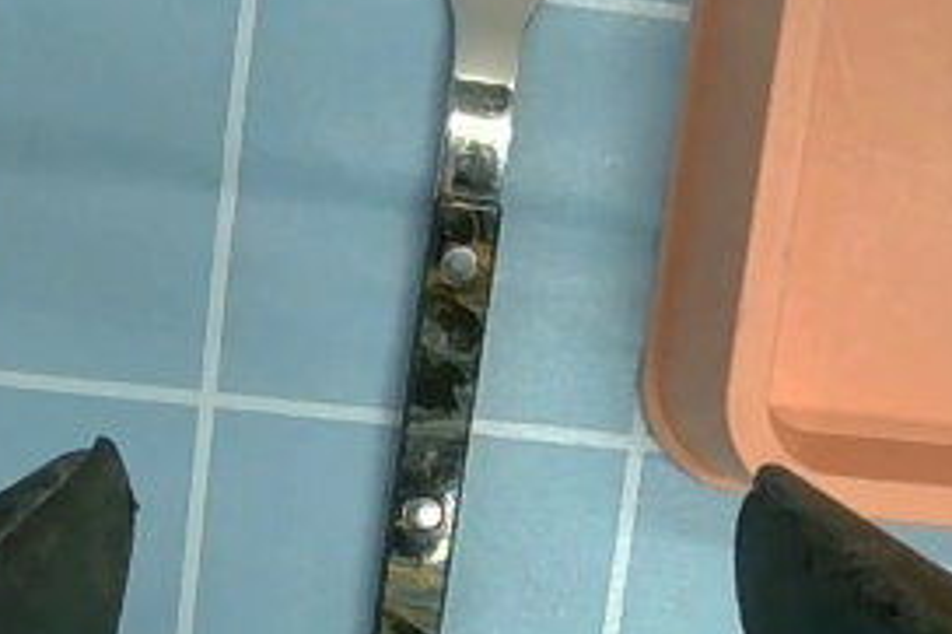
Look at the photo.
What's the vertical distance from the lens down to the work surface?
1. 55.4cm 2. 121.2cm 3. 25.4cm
3
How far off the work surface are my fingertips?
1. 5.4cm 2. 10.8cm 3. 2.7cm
2
